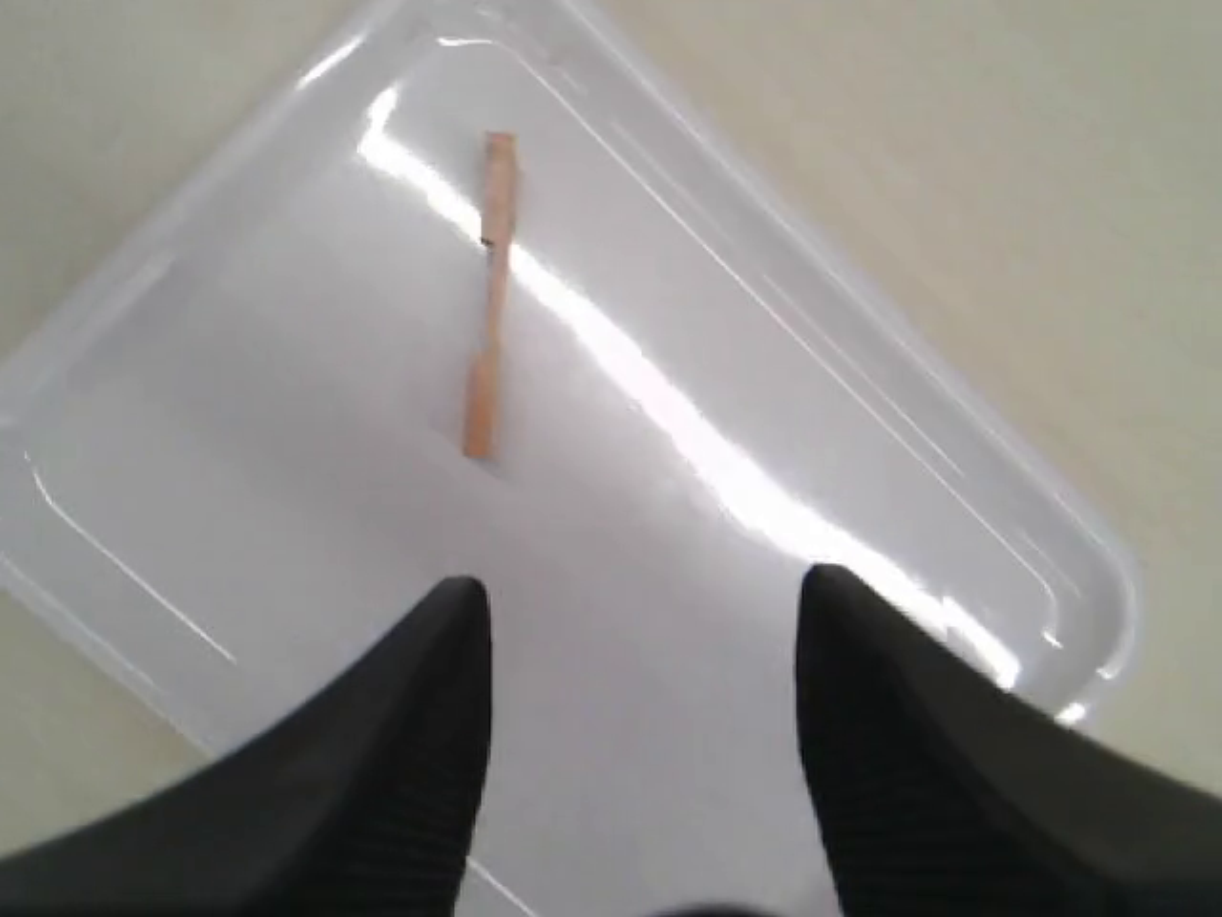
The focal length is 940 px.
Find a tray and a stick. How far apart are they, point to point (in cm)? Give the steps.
Tray: at (251, 575), depth: about 23.1 cm
Stick: at (491, 295), depth: about 23.4 cm
Offset in the image plane: about 9.0 cm
Depth offset = 23.4 - 23.1 = 0.3 cm
Distance = sqrt(offset in the image plane^2 + depth offset^2) = sqrt(9.0^2 + 0.3^2) = 9.0 cm
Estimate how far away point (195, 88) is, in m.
0.22
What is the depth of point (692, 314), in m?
0.24
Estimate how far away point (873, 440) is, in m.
0.25
